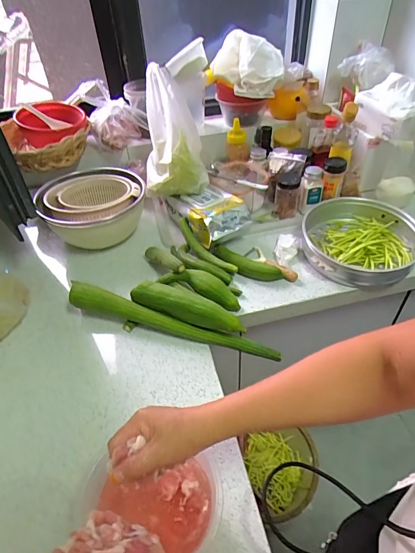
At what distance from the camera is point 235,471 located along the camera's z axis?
52.8 cm

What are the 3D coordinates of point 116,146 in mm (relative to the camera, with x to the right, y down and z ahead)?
(-251, -358, 1007)

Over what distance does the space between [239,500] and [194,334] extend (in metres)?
0.277

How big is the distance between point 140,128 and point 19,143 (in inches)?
13.07

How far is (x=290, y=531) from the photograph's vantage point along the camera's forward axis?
1084 millimetres

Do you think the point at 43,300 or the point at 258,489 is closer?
the point at 43,300

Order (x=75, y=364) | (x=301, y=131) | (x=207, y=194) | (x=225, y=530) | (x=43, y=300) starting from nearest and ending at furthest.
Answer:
(x=225, y=530) → (x=75, y=364) → (x=43, y=300) → (x=207, y=194) → (x=301, y=131)

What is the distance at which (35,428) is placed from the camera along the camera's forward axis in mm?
577

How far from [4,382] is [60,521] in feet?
0.863

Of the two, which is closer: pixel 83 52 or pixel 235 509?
pixel 235 509

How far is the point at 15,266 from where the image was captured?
869mm

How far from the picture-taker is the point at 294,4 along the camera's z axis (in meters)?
1.005

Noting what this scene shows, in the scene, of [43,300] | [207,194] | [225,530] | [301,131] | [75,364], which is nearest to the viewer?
[225,530]

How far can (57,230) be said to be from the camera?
84.9 cm

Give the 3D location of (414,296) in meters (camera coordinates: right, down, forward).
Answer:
(0.496, 0.048, 0.876)

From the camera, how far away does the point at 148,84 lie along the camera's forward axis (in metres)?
0.873

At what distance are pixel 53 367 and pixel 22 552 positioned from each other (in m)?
0.277

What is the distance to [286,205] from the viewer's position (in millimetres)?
976

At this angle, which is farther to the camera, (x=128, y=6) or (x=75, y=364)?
(x=128, y=6)

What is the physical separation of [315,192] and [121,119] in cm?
56.9

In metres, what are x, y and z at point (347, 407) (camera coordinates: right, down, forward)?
(0.140, 0.131, 0.367)

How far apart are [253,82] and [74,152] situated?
0.519 meters

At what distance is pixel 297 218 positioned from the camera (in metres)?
0.932
